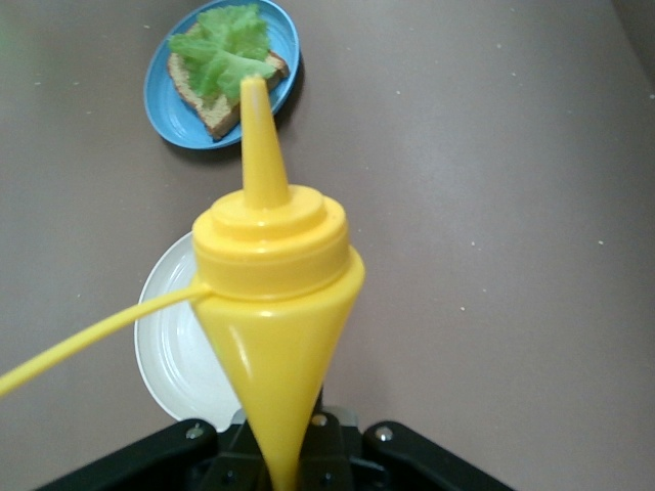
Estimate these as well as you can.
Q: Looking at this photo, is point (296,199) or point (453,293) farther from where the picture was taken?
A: point (453,293)
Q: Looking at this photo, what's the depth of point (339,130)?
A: around 16 inches
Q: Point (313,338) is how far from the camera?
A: around 4 inches
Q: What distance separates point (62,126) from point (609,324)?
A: around 26 inches
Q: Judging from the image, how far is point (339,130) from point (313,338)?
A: around 14 inches
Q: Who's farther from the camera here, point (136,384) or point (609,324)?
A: point (136,384)
